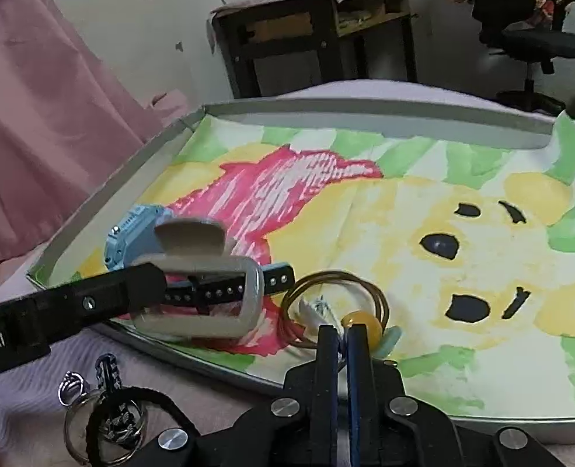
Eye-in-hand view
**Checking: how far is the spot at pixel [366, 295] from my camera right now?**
17.4 cm

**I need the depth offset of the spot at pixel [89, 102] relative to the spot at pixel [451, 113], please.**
26.4 cm

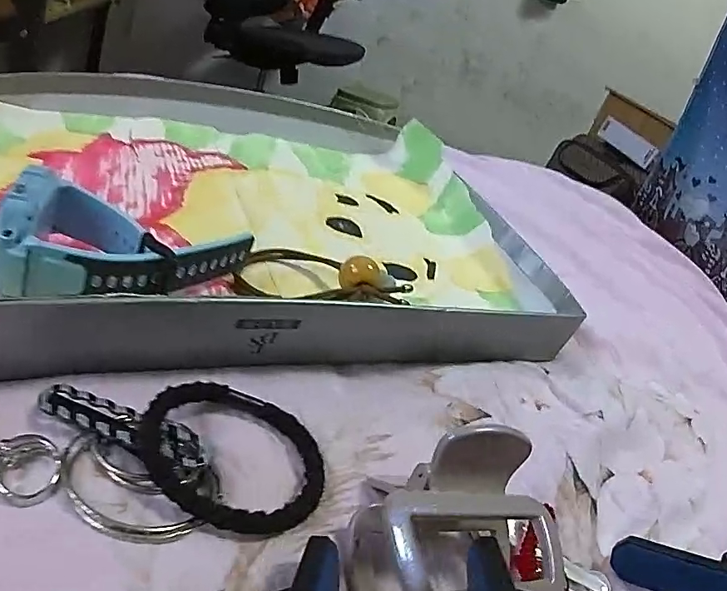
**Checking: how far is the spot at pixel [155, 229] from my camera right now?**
23.0 cm

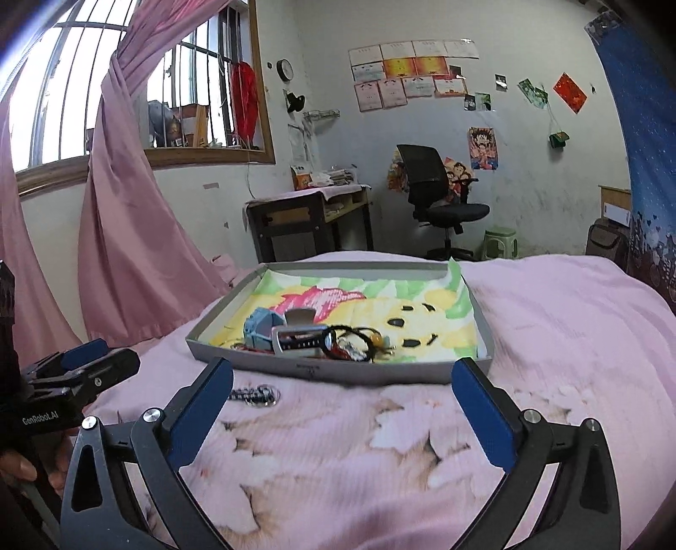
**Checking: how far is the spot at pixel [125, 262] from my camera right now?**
46.8 cm

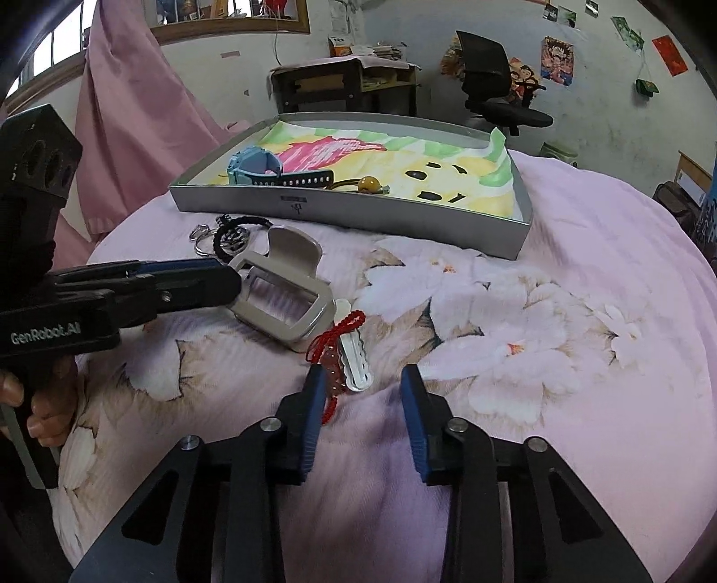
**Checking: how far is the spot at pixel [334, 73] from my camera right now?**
76.3 cm

